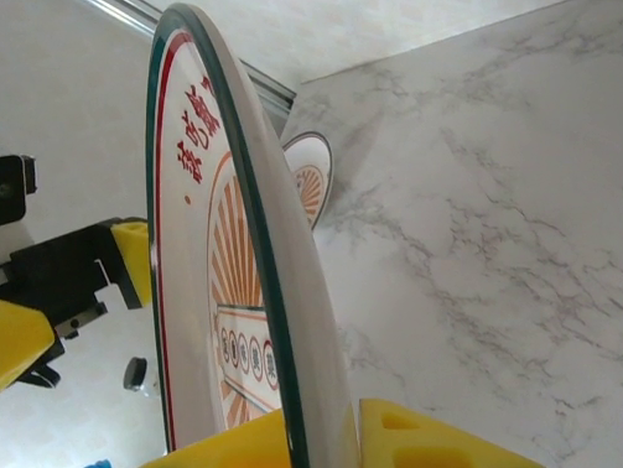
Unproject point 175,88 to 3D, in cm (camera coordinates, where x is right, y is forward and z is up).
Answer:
(-4.2, 15.3, 4.5)

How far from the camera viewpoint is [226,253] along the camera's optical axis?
0.170 metres

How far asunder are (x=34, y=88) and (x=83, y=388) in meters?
0.424

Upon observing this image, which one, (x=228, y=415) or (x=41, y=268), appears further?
(x=41, y=268)

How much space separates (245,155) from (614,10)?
408 millimetres

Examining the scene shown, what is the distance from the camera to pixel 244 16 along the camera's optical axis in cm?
63.0

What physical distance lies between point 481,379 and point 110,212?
0.581 m

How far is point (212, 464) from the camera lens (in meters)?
0.067

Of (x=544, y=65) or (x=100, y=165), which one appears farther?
(x=100, y=165)

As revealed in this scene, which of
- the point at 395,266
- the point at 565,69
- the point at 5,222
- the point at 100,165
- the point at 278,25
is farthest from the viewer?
the point at 100,165

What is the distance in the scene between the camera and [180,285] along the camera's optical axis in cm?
21.3

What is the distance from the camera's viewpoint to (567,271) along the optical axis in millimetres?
318

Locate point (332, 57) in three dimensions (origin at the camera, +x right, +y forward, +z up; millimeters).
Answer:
(29, 652, 237)

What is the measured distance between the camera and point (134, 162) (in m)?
0.739

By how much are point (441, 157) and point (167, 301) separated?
0.320 metres

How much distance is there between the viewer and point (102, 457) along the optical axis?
75.0cm

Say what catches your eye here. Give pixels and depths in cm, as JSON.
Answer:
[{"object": "round plate", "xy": [312, 181], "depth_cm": 63.1}]

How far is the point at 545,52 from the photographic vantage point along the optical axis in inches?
15.65
